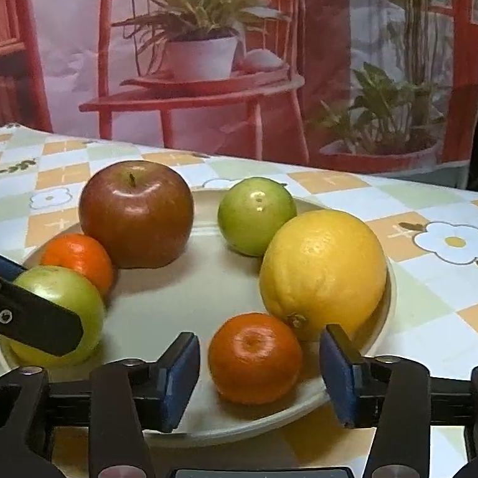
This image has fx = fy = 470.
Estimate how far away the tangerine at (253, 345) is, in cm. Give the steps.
Physical size ≈ 3.6 cm
Opposite edges: (248, 313), (262, 404)
Size in pixels = √((262 − 248)² + (404 − 313)²) = 92 px
Distance from the camera = focal length × physical size / size in pixels = 470 × 3.6 / 92 = 18.4 cm
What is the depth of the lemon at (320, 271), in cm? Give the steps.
Physical size ≈ 5.3 cm
Opposite edges: (276, 233), (371, 315)
Size in pixels = √((371 − 276)² + (315 − 233)²) = 125 px
Distance from the camera = focal length × physical size / size in pixels = 470 × 5.3 / 125 = 19.9 cm
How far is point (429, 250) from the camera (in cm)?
27.9
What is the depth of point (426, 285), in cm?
24.8
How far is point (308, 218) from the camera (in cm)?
20.3
